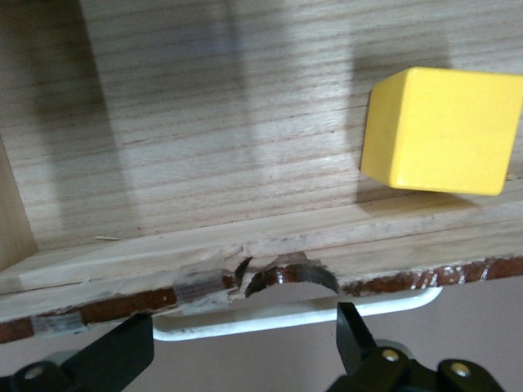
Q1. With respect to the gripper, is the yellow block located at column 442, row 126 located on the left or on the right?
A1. right

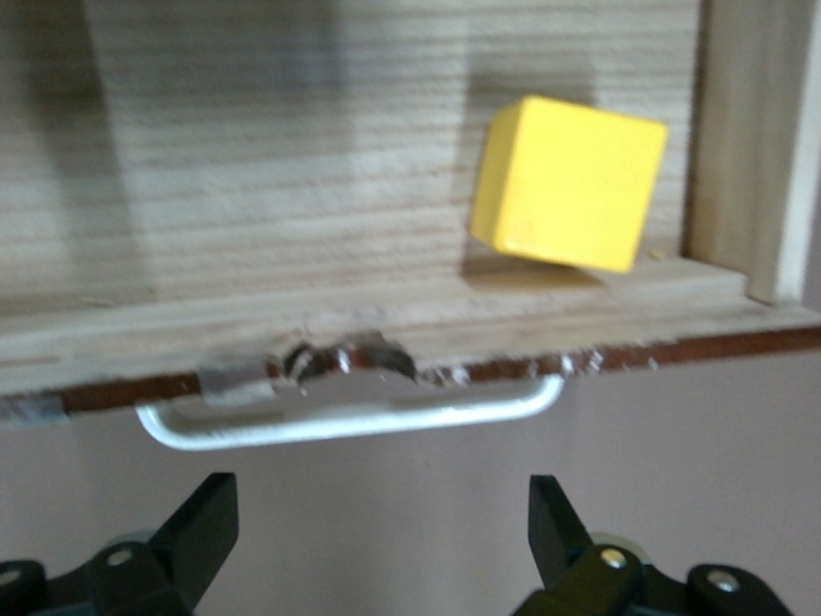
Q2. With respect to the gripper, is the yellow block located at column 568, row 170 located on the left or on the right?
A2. right

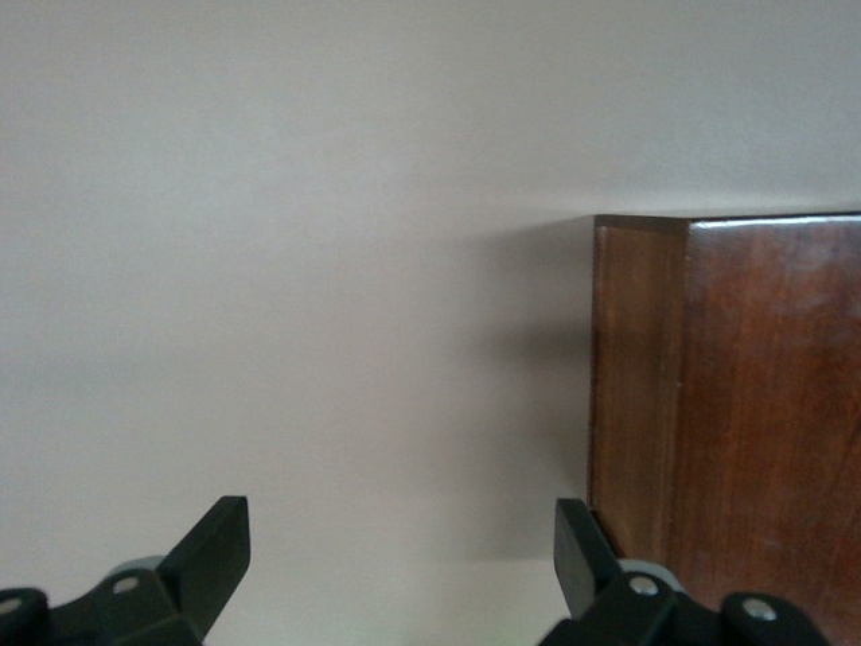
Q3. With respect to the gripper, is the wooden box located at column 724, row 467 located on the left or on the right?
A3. right

